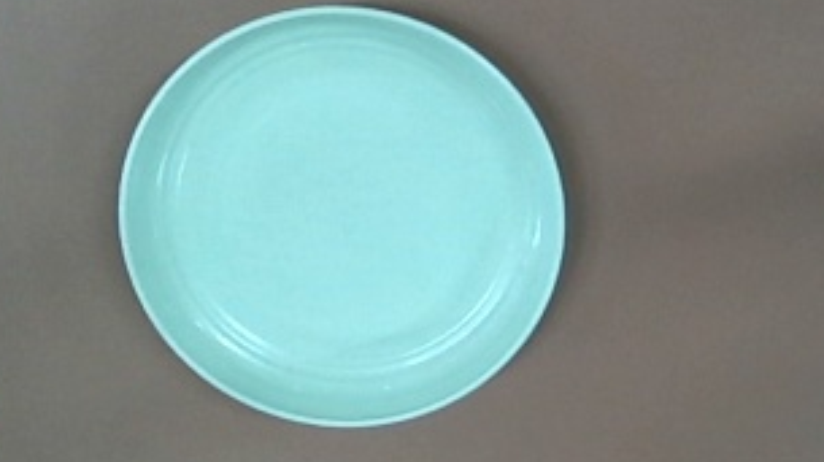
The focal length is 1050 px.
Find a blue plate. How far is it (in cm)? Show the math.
Location: (344, 187)
Edge pixels: (120, 216), (563, 216)
Span in pixels = 563 - 120 = 443 px
Real span: about 19.7 cm
Depth = focal length * real span / span in pixels = 1050 * 19.7 / 443 = 46.7 cm
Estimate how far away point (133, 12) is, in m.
0.46
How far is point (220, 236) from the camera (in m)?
0.49
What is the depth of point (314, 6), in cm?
45.9
